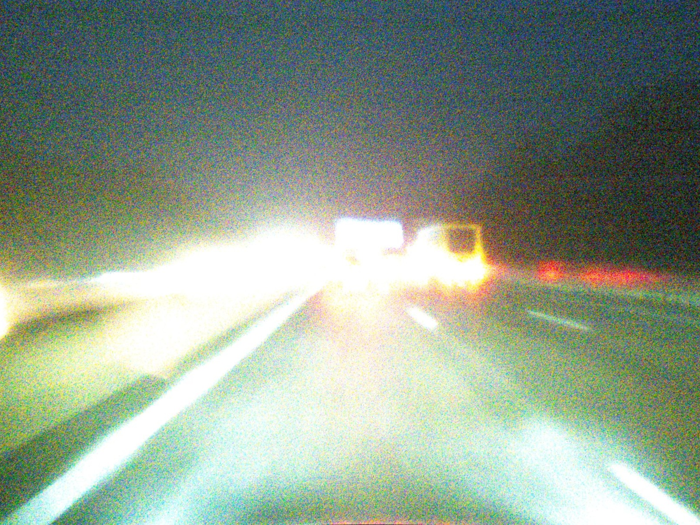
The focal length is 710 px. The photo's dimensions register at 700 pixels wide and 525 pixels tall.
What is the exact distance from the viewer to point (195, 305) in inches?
520

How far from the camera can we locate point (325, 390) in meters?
8.20

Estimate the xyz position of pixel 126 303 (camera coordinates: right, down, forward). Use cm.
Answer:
(-299, 53, 955)

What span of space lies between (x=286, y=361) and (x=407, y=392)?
2.86 metres

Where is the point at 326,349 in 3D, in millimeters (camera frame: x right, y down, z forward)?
(-388, 1389, 11813)

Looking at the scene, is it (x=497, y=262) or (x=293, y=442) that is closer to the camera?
(x=293, y=442)

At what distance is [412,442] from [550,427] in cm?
149

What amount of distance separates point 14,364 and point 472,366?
6081 mm

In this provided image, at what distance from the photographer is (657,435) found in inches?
244

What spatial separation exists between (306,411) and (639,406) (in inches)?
140

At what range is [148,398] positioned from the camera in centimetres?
771

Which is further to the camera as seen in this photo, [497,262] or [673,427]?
[497,262]

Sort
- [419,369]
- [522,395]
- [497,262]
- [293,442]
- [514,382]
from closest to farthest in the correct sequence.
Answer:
[293,442], [522,395], [514,382], [419,369], [497,262]

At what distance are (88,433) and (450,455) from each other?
320 cm

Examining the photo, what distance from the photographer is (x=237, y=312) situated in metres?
17.7

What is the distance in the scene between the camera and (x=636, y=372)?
967cm

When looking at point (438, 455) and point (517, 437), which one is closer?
point (438, 455)

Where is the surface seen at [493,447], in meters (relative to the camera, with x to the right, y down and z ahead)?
(1.19, 1.46, 5.81)

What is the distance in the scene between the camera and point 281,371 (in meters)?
9.68

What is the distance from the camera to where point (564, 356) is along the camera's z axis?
1125cm

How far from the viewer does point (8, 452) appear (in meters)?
5.54

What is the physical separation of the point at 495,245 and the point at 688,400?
4000 cm

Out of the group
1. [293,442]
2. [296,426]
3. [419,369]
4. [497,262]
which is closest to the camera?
[293,442]
